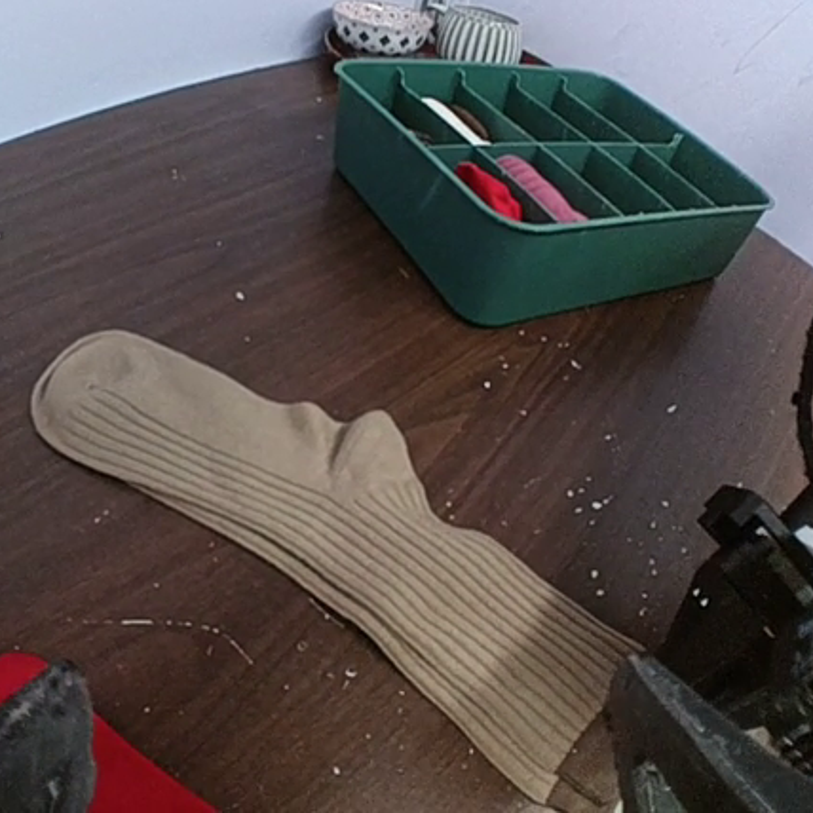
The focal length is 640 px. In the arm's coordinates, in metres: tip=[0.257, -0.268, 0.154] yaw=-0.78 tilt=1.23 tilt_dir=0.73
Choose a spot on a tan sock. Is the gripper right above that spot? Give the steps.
Tan sock: pixel (321, 494)
Spot straight below the gripper: (293, 802)
Offset right in the image ~ 0.006 m
Offset up in the image ~ 0.134 m
Image right, in the arm's axes = (cos(yaw), sin(yaw)) = (cos(-0.78), sin(-0.78)) = (0.711, -0.703)
Image up, in the arm's axes = (-sin(yaw), cos(yaw)) = (0.703, 0.711)
Move = offset right * image right + offset up * image up = 0.006 * (0.711, -0.703) + 0.134 * (0.703, 0.711) = (0.098, 0.091) m
Target = tip + move = (0.257, -0.268) + (0.098, 0.091) = (0.355, -0.177) m
Distance to move = sqrt(0.098**2 + 0.091**2) = 0.134 m
Lined up (within 0.02 m)? 0.134 >= 0.02, so no
